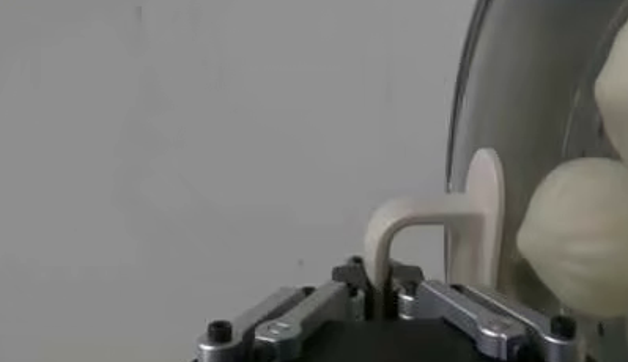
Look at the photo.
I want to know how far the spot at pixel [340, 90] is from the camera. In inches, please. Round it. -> 18 in
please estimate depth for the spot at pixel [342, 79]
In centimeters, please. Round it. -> 46 cm
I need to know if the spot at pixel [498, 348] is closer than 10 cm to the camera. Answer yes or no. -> no
